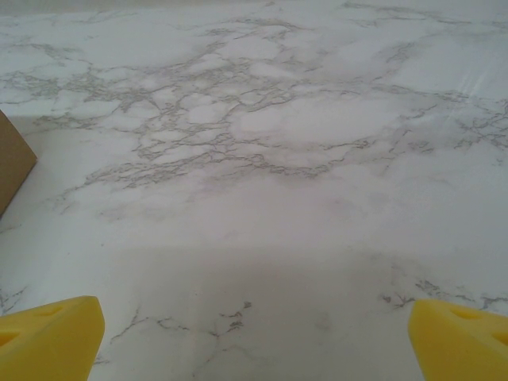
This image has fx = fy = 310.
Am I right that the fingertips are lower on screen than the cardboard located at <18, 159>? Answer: Yes.
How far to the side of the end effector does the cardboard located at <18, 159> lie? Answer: 15.6 cm to the left.
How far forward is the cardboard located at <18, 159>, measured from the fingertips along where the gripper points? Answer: About 12.2 cm.
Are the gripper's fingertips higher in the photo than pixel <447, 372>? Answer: Yes.
